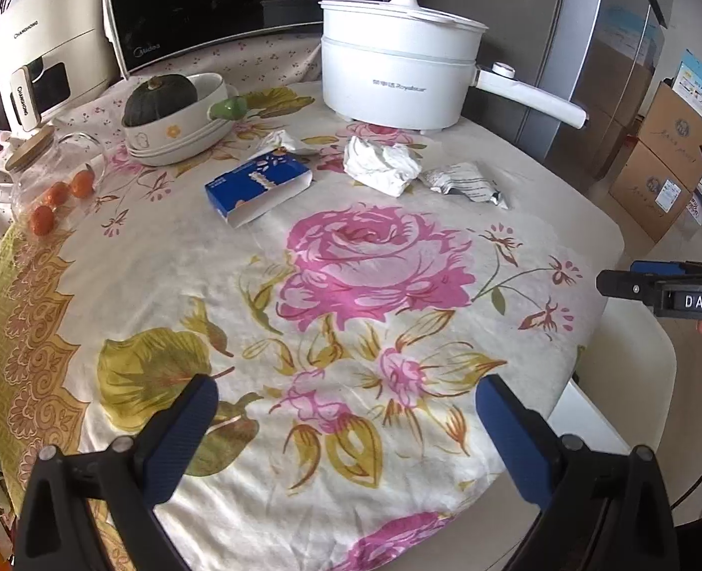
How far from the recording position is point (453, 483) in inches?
6.33

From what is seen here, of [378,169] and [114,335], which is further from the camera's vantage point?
[378,169]

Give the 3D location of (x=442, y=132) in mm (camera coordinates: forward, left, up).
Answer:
(396, -133, 223)

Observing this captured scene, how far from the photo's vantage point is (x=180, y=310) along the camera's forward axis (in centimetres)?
21.8

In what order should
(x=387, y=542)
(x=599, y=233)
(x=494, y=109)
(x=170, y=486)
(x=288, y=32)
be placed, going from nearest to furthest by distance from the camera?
(x=170, y=486)
(x=387, y=542)
(x=599, y=233)
(x=288, y=32)
(x=494, y=109)

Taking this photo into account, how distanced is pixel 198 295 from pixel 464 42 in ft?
1.33

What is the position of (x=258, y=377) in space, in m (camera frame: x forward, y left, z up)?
(0.194, 0.062, -0.062)

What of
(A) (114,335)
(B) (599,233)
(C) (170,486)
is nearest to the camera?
(C) (170,486)

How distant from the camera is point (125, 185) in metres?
0.31

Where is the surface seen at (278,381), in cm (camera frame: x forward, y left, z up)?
(19.3, 4.8, -6.4)

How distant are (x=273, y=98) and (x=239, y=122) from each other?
0.305ft

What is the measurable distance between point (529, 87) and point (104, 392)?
0.62 meters

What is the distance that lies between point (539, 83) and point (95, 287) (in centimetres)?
70.2

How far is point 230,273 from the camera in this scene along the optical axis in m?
0.24

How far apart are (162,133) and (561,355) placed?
45.8 cm

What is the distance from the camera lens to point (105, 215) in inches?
10.88

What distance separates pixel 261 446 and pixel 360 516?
2.96 inches

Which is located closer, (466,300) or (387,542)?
(387,542)

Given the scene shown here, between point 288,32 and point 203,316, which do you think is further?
point 288,32

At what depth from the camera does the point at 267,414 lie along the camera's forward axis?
0.592ft

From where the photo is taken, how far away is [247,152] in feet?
1.10

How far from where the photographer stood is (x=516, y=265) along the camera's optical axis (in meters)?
0.26

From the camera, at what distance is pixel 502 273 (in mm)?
249
